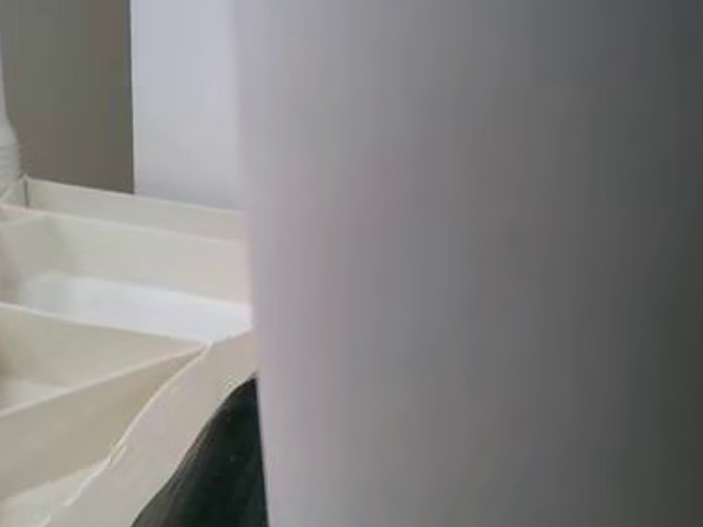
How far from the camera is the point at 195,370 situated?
303 mm

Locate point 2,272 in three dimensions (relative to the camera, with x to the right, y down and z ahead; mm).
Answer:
(-176, 5, 397)

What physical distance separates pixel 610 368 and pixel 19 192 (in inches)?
18.56

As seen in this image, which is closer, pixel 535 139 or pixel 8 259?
pixel 535 139

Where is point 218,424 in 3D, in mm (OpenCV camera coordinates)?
(-14, 18, 84)

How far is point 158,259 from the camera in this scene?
416 mm

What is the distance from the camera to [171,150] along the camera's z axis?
19.36 inches

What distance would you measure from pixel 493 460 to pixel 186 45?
0.458m

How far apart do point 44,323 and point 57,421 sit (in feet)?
0.241

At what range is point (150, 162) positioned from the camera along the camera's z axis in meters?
0.498

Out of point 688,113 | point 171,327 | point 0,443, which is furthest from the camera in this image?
point 171,327

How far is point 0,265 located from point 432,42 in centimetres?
40.1

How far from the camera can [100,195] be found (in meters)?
0.455

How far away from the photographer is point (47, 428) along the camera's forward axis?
0.265 metres

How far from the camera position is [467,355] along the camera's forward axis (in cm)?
5.3

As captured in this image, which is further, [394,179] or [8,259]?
[8,259]

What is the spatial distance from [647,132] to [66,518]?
224mm

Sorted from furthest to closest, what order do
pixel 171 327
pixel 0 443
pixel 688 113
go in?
pixel 171 327, pixel 0 443, pixel 688 113

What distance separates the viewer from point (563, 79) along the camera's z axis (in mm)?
45

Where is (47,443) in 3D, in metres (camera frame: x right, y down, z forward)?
(-0.102, 0.061, 0.262)

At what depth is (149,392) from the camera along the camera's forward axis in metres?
0.290

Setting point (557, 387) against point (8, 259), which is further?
point (8, 259)
